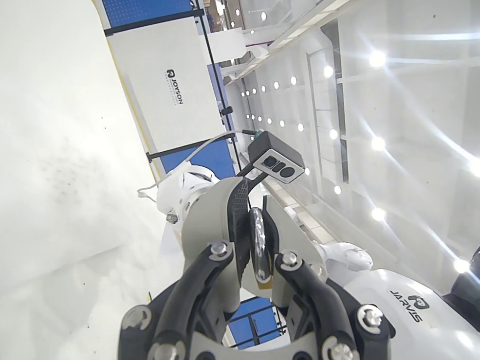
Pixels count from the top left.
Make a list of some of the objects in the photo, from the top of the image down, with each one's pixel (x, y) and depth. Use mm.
1. ceiling light: [378, 58]; 3822 mm
2. white partition panel: [164, 63]; 2758 mm
3. ceiling light: [378, 144]; 4382 mm
4. blue partition panel: [216, 156]; 3322 mm
5. ceiling light: [378, 214]; 4922 mm

